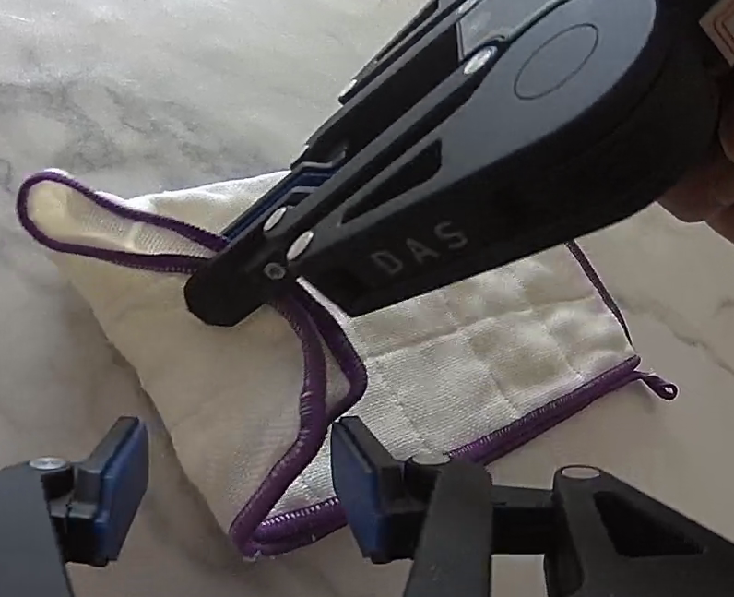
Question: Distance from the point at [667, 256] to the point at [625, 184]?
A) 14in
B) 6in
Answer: A

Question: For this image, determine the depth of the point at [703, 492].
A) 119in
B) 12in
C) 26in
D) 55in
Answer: B

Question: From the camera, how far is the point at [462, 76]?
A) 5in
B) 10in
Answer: A

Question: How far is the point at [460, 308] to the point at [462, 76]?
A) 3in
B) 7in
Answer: B

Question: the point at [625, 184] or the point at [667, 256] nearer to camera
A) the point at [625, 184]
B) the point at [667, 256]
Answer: A

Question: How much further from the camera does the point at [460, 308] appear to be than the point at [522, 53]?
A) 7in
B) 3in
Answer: A

